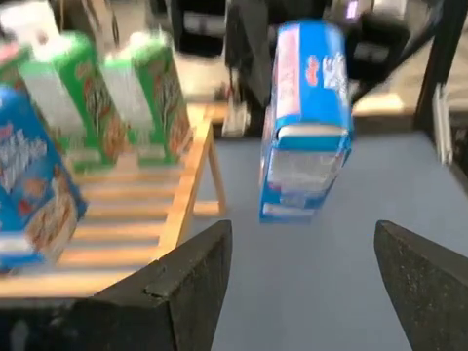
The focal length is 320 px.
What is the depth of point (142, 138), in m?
0.329
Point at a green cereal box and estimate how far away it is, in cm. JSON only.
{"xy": [61, 76], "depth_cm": 28.7}
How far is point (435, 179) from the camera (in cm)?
56.9
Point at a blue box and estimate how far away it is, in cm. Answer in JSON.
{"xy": [308, 121], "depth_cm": 14.1}
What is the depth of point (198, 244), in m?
0.085
